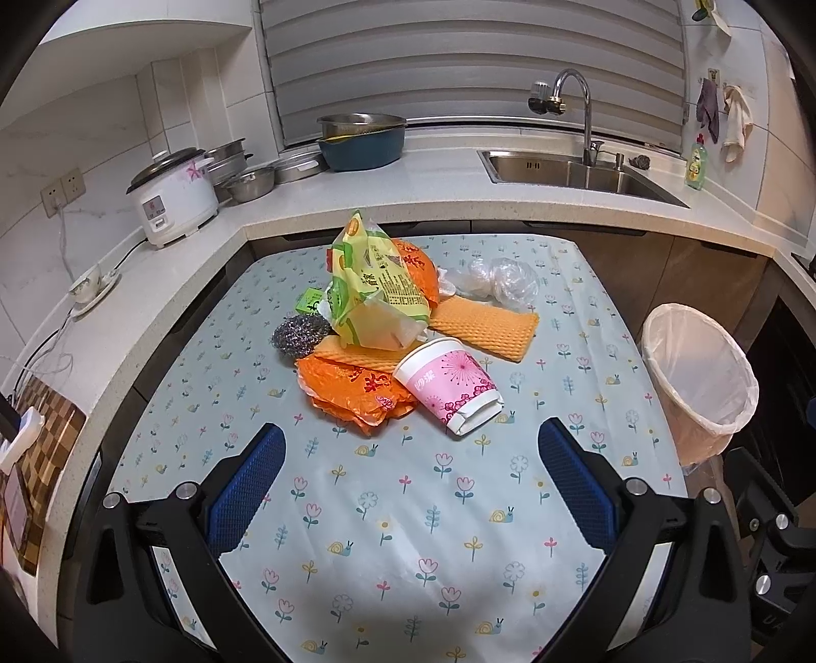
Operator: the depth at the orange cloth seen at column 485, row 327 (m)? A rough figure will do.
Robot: Depth: 0.35 meters.
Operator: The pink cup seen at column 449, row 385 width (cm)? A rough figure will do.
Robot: Something like 10 centimeters.
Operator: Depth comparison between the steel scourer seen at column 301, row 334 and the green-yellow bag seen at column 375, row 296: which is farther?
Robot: The steel scourer is further.
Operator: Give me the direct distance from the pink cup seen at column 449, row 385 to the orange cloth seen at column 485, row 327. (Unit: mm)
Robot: About 103 millimeters, straight-line.
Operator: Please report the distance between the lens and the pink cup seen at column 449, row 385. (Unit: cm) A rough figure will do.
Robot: Its depth is about 28 centimeters.
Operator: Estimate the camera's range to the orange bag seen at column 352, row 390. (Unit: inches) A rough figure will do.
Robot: The camera is 12 inches from the orange bag seen at column 352, row 390.
